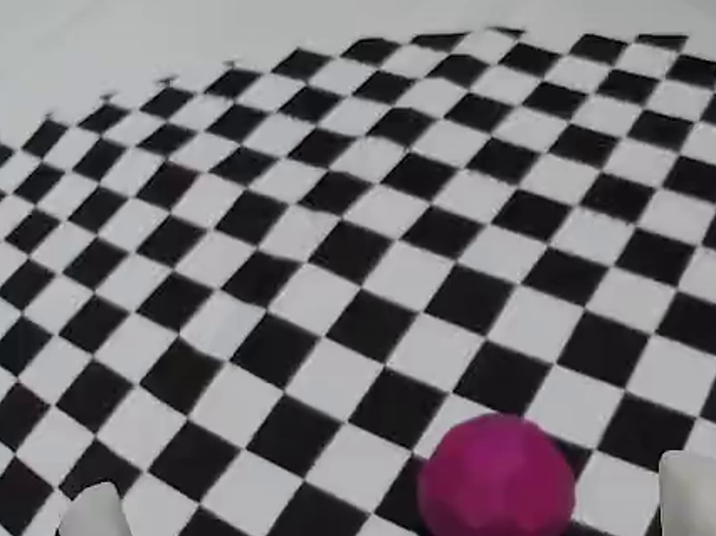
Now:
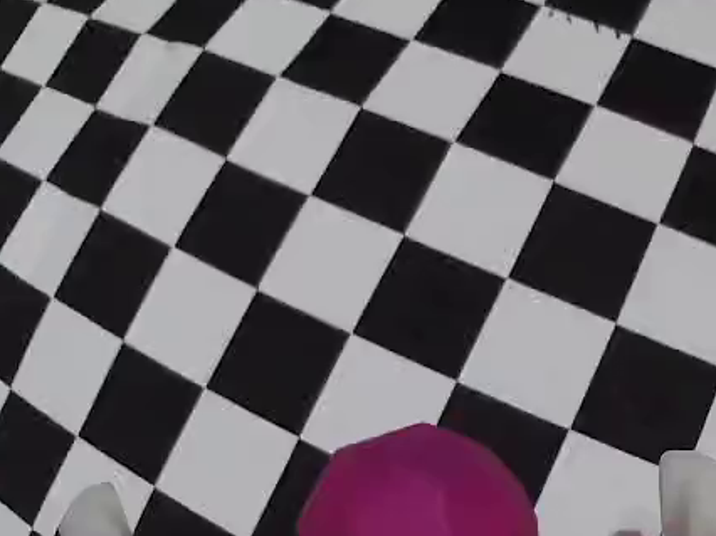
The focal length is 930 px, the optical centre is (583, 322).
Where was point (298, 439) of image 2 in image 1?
[412, 452]
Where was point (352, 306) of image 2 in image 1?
[451, 378]
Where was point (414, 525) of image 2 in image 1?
[502, 448]
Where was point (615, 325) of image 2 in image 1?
[625, 391]
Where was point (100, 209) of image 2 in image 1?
[266, 310]
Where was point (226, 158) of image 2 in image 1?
[361, 287]
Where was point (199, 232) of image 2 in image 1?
[342, 329]
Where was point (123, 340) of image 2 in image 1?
[284, 391]
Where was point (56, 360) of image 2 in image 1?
[229, 400]
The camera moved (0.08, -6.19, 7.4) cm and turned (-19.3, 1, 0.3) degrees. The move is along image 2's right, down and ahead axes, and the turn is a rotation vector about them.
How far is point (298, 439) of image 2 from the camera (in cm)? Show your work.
Same point in image 1: (412, 452)
Lens distortion: too large to triangulate
Estimated depth ≈ 14.4 cm
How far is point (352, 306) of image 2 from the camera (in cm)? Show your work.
Same point in image 1: (451, 378)
Lens distortion: too large to triangulate
Estimated depth ≈ 15.3 cm
